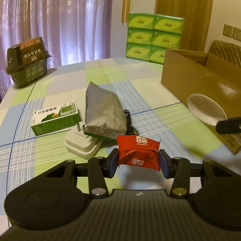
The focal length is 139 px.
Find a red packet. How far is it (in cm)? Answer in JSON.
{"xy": [139, 152], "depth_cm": 14.2}
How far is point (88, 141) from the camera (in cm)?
22.0
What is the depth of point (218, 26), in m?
0.72
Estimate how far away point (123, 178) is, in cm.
20.4
